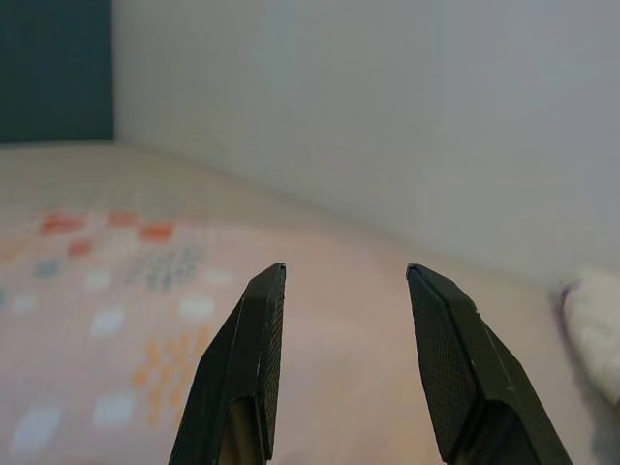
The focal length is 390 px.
<question>Kindly provide the distance between the surface at [223, 406] and the surface at [369, 204]. No need to be exact.</question>
<answer>0.80 metres</answer>
<question>Kindly provide the distance between the surface at [3, 340] and the surface at [58, 54]. No need to be exact.</question>
<answer>0.93 metres</answer>
<question>Kindly provide the distance between the surface at [501, 451] and the surface at [530, 394]. No need to be exact.</question>
<answer>0.01 metres</answer>
<question>Let me know the depth of the surface at [530, 394]. No need to be exact.</question>
<answer>0.07 metres</answer>
